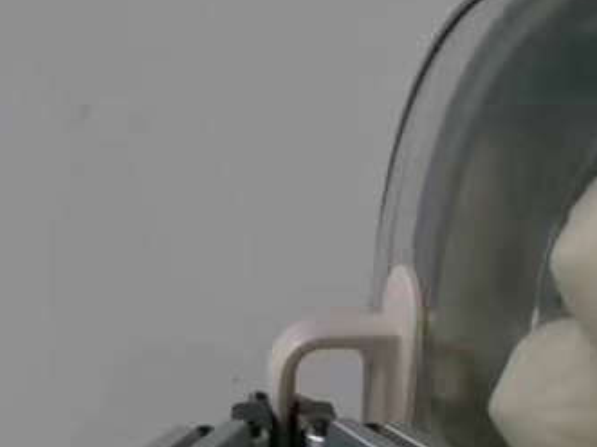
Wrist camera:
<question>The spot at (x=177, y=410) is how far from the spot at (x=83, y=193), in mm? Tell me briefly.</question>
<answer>The straight-line distance between the spot at (x=83, y=193) and the spot at (x=177, y=410) is 202 millimeters.</answer>
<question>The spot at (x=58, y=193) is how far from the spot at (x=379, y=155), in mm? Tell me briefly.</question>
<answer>The straight-line distance between the spot at (x=379, y=155) and the spot at (x=58, y=193) is 274 millimeters.</answer>
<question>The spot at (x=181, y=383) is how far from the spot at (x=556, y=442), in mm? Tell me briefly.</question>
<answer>The straight-line distance between the spot at (x=556, y=442) and the spot at (x=181, y=383) is 325 millimeters.</answer>
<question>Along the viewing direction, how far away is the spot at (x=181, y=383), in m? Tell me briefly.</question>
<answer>Along the camera's viewing axis, the spot at (x=181, y=383) is 0.493 meters out.</answer>
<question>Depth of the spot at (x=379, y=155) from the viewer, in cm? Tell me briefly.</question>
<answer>Seen from the camera, the spot at (x=379, y=155) lies at a depth of 51.0 centimeters.</answer>
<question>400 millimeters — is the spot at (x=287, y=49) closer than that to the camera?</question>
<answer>No.</answer>
